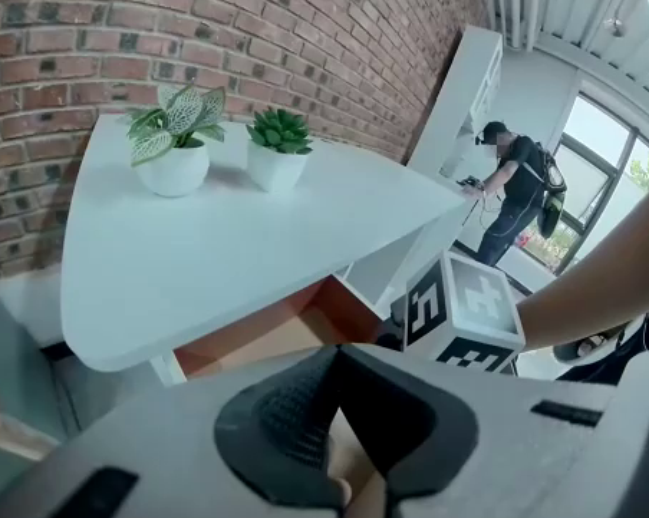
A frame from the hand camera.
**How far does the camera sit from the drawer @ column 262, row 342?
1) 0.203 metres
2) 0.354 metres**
2)

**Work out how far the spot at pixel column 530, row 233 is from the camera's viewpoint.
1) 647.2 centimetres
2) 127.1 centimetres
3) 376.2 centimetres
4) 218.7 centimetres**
4)

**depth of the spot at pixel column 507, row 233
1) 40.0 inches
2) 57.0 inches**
2)

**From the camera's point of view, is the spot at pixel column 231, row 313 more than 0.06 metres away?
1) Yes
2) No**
1)

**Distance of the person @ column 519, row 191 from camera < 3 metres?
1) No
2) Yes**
2)

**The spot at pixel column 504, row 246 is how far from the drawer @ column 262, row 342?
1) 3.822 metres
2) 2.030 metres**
2)

